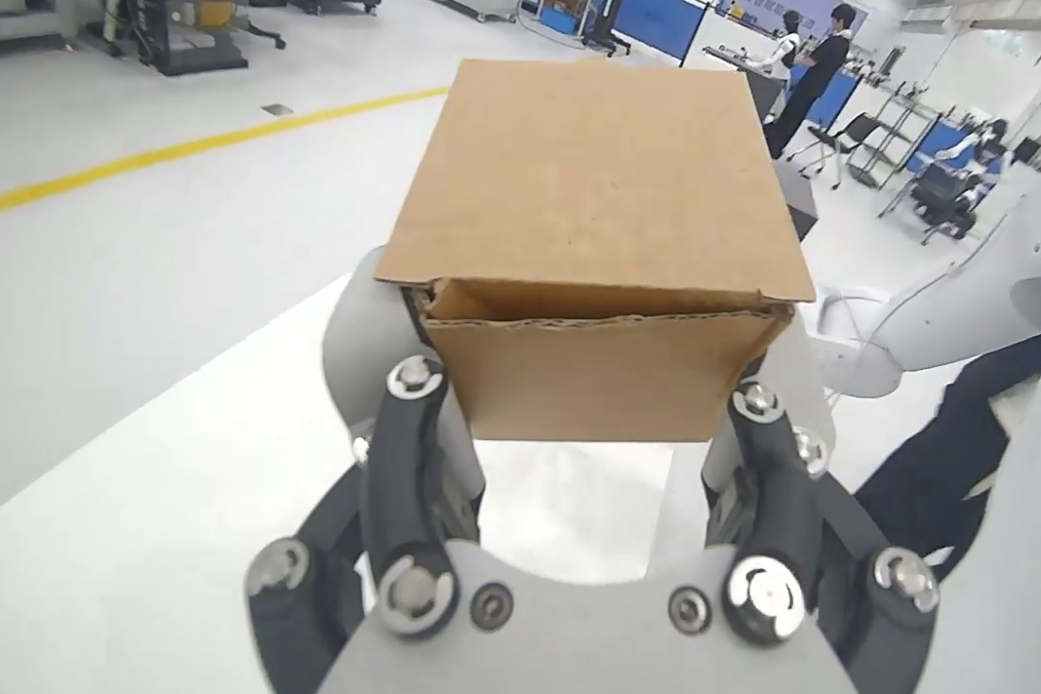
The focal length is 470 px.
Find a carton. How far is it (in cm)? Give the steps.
Location: (595, 231)
Edge pixels: (384, 250), (800, 250)
Apparent size = 800 - 384 = 416 px
Actual size: about 8.4 cm
Distance from the camera = focal length * actual size / apparent size = 470 * 8.4 / 416 = 9.5 cm
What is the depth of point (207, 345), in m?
1.282
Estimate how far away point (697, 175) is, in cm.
10.7
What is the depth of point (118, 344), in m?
1.186
